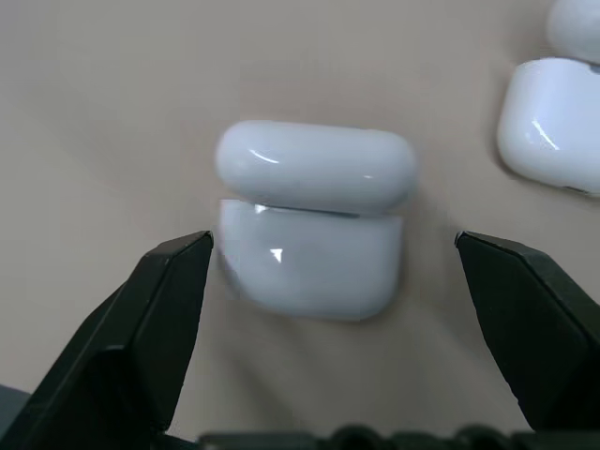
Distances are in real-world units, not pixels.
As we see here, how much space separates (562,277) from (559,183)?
44 mm

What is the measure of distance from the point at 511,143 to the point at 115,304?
0.103 meters

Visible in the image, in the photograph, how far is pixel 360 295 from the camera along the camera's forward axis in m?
0.089

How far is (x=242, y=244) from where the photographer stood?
0.092 metres

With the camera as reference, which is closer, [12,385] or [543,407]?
[543,407]

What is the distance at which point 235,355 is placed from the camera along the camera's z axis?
0.097 metres

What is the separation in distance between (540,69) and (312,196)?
0.072 m

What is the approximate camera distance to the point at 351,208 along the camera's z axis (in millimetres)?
86

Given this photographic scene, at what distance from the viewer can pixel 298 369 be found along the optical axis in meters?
0.098

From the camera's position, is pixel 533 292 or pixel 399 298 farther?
pixel 399 298

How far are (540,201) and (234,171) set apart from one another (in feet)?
0.287

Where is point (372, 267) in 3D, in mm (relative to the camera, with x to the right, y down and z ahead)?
(18, 10, 89)

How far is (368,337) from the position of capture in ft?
0.324

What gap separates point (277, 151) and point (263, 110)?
0.113 feet

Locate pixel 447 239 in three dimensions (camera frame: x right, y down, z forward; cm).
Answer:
(4.2, 0.4, 10.3)

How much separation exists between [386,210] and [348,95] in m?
0.042

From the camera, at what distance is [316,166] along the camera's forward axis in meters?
0.080

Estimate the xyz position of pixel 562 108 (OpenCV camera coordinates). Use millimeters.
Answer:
(68, -31, 93)

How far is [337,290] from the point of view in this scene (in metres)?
0.089

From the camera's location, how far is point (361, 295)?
89 millimetres
